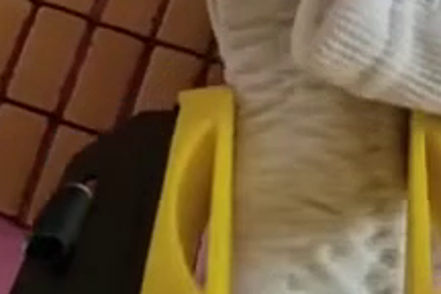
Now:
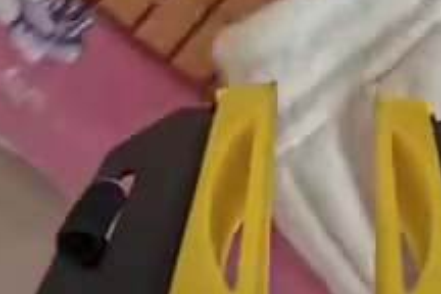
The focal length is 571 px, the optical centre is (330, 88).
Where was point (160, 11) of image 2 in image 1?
out of view
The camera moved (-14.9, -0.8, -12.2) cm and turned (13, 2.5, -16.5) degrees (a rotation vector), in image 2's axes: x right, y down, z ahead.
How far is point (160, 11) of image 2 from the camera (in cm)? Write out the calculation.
In image 1: out of view, so can't triangulate
Depth by eye ~ 28.8 cm
